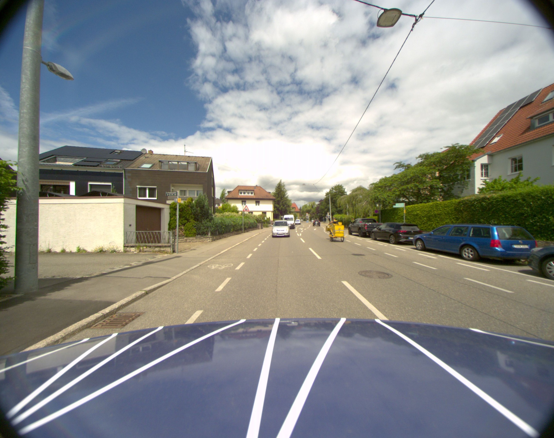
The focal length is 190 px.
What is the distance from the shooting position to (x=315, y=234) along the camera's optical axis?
2165cm

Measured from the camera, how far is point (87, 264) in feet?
25.0

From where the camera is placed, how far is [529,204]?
8709 millimetres

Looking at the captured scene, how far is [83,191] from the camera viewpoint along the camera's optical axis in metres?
19.2

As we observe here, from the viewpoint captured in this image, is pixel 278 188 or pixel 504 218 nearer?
pixel 504 218

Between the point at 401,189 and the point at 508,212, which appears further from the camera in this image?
the point at 401,189

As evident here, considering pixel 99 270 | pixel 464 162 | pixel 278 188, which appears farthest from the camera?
pixel 278 188

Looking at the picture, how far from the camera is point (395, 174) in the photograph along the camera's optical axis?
21.7 m

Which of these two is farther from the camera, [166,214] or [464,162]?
[464,162]

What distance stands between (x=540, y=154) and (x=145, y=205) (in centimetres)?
2784

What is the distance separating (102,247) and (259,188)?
1758 inches

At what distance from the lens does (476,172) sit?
18.2 m

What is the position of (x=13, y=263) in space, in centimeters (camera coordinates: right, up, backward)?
(-520, -83, -382)

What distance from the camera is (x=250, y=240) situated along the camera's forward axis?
16549 mm

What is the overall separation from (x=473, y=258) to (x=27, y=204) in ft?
42.7

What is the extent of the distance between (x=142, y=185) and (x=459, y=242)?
25.3 meters

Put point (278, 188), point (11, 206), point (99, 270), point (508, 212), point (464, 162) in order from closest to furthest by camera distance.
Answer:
1. point (11, 206)
2. point (99, 270)
3. point (508, 212)
4. point (464, 162)
5. point (278, 188)

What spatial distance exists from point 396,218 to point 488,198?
8824 millimetres

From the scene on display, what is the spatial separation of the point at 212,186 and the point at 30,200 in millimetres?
26108

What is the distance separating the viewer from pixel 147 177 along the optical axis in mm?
20508

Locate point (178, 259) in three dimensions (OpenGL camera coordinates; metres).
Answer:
(-4.36, -1.69, -8.53)

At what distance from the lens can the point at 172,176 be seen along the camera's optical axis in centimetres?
2098

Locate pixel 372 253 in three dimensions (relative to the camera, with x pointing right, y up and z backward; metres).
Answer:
(4.74, -1.65, -9.80)
